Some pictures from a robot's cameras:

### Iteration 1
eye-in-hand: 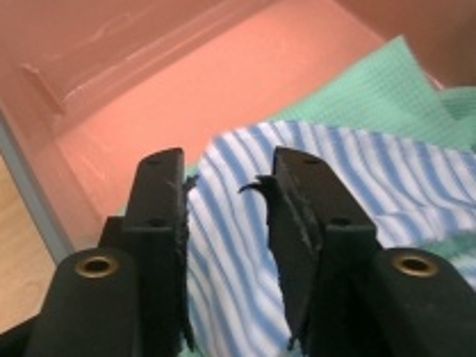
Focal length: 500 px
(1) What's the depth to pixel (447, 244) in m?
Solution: 0.181 m

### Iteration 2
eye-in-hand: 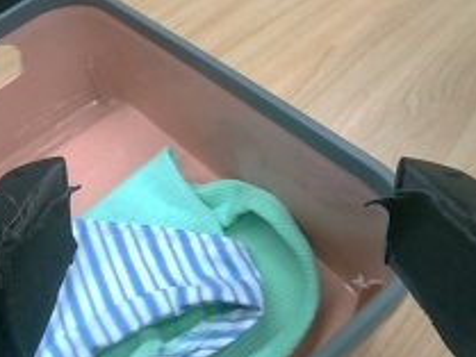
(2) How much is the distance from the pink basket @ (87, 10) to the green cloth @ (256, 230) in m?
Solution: 0.173 m
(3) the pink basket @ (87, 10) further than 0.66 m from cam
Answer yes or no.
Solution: No
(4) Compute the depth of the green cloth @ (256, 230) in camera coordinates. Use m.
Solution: 0.258 m
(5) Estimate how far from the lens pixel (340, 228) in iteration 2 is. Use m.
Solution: 0.227 m
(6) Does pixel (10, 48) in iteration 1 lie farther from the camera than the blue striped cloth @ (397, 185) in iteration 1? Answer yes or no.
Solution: Yes

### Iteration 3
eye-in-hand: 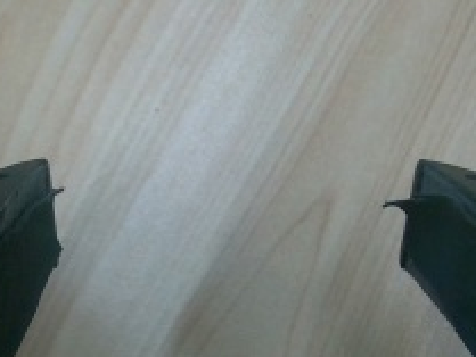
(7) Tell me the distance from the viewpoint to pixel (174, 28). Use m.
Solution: 0.166 m
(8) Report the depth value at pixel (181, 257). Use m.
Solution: 0.134 m
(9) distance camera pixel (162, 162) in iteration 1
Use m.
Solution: 0.106 m
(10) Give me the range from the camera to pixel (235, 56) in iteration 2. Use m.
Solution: 0.374 m
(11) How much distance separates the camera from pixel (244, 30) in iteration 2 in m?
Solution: 0.392 m
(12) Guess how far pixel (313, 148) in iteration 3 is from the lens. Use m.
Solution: 0.140 m
